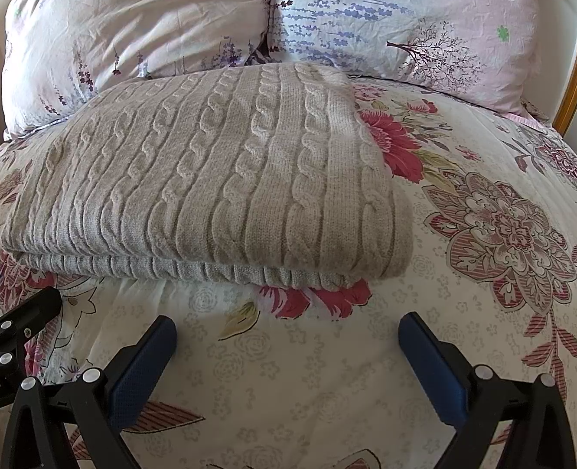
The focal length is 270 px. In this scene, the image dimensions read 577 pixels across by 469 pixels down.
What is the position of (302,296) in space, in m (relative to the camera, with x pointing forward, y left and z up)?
(0.119, -0.006, -0.028)

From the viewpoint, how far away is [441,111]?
25.8 centimetres

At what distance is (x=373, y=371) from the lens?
97mm

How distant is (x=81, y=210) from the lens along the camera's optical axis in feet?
0.32

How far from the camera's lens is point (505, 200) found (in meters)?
0.17

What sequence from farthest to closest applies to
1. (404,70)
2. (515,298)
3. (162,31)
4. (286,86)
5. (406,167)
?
1. (404,70)
2. (162,31)
3. (406,167)
4. (286,86)
5. (515,298)

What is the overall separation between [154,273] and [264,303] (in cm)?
5.6

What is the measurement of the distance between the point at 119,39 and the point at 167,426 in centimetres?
38.4

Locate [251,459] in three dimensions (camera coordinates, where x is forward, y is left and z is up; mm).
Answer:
(73, 14, -84)

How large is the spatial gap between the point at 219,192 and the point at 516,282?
0.577ft

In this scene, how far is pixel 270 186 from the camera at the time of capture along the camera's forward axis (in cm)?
10.3

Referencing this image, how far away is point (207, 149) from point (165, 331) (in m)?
0.09

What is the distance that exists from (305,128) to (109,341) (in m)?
0.14

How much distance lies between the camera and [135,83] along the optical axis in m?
0.18

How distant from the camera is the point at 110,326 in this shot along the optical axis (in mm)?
104

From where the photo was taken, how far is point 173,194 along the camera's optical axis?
10.1 cm

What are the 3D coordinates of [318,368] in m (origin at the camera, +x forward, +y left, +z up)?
(0.098, -0.012, -0.054)

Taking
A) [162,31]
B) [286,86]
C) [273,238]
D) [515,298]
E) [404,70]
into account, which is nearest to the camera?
[273,238]

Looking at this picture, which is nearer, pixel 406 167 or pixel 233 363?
pixel 233 363

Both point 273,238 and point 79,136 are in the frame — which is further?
point 79,136

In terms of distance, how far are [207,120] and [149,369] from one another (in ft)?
0.42

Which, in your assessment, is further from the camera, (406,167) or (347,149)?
(406,167)

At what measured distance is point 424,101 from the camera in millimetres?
266
